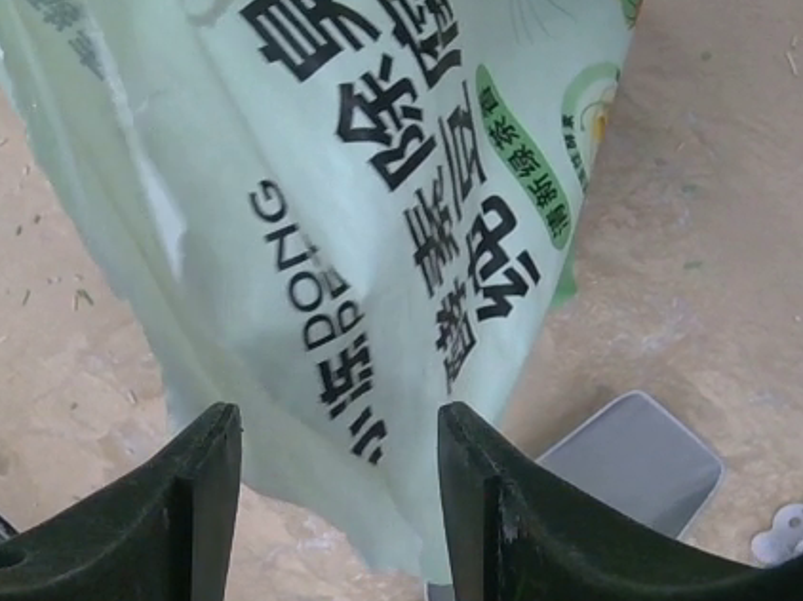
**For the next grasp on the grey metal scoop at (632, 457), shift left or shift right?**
It's right for the grey metal scoop at (632, 457).

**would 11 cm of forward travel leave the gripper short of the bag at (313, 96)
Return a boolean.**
false

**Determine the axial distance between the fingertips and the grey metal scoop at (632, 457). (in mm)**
Looks like 77 mm.

